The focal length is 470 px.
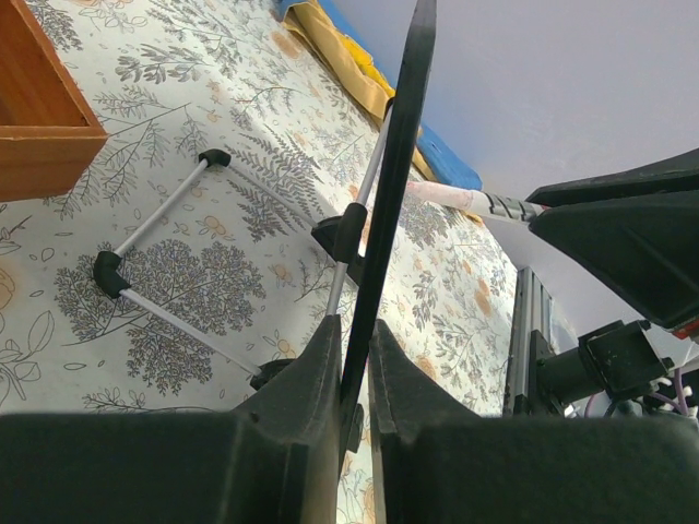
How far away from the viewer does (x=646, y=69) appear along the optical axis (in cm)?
70.5

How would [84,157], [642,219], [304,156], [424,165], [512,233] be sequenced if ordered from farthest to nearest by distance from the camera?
[512,233], [424,165], [304,156], [84,157], [642,219]

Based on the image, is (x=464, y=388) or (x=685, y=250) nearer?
(x=685, y=250)

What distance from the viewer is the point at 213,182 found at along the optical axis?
0.339 meters

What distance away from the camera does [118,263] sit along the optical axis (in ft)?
0.803

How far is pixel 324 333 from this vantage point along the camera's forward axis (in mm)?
123

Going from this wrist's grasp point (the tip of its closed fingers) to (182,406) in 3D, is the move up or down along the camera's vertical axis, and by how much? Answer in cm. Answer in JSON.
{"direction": "down", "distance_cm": 5.2}

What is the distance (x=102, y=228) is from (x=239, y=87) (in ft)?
0.759

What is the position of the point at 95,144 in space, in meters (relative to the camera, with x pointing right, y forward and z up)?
(-0.119, 0.223, 0.055)

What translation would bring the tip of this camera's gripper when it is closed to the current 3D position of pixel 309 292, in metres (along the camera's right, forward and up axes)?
(-0.033, 0.209, -0.002)

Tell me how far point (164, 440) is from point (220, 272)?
0.907ft

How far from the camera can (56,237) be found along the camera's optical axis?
233 mm

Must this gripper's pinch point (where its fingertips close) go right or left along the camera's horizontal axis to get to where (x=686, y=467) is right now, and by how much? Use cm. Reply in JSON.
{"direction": "right", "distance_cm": 2.0}

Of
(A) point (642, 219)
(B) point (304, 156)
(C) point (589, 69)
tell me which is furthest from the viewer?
(C) point (589, 69)

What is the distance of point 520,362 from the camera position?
1.930 feet

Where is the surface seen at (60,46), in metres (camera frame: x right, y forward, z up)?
(-0.181, 0.299, 0.135)

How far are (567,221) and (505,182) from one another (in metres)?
0.684

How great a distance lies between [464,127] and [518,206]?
0.675 meters

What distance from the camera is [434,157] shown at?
0.676m

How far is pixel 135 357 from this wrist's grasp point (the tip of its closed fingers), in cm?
13.7

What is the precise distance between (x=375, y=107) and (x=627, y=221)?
482mm

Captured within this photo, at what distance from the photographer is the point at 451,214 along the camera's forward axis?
70.2 centimetres

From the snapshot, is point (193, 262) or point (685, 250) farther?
point (193, 262)

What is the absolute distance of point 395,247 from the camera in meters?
0.508

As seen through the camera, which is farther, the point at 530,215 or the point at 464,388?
the point at 464,388

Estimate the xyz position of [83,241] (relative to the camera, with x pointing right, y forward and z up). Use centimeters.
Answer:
(-13.6, 24.3, 1.0)

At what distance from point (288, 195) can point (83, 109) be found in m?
0.196
